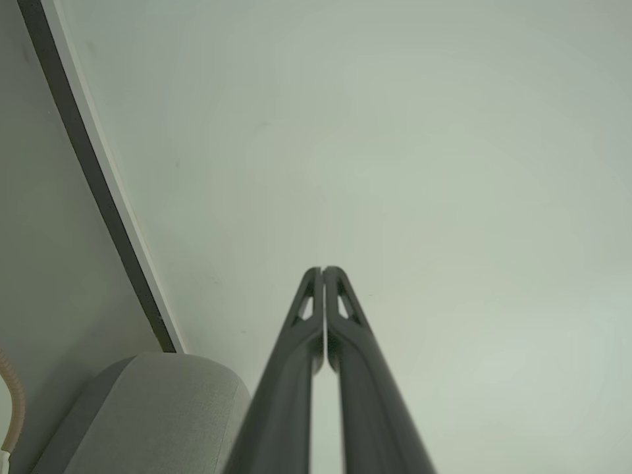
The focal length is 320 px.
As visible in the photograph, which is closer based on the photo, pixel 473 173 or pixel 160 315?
pixel 473 173

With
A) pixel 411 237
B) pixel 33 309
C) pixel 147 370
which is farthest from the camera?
pixel 411 237

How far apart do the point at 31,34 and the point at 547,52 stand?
85.2 centimetres

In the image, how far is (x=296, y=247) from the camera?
0.739 meters

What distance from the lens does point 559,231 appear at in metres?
0.689

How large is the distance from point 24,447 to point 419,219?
837 mm

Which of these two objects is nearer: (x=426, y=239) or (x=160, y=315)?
(x=426, y=239)

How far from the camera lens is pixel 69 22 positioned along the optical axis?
51.7 centimetres

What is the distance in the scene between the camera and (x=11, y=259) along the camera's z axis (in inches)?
19.65

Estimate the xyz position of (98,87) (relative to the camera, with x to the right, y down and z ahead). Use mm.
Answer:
(-388, -268, 571)

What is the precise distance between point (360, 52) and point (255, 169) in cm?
27.8

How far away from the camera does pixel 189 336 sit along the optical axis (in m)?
0.925

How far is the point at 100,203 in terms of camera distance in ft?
2.269

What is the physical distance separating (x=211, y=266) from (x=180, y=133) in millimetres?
317

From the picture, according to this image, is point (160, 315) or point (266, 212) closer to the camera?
point (266, 212)

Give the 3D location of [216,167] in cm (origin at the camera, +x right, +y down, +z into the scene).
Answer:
(-19.6, -13.8, 64.4)

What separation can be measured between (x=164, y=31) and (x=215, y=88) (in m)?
0.111

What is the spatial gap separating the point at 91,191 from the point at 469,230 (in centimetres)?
81.7

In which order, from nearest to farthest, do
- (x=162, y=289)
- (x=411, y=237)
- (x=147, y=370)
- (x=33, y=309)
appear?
(x=33, y=309) < (x=147, y=370) < (x=411, y=237) < (x=162, y=289)

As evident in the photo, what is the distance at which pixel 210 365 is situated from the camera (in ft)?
2.141

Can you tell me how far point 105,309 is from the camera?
71.5 cm

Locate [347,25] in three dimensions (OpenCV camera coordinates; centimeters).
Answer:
(5.0, -33.1, 51.0)

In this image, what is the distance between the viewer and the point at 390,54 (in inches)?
20.86
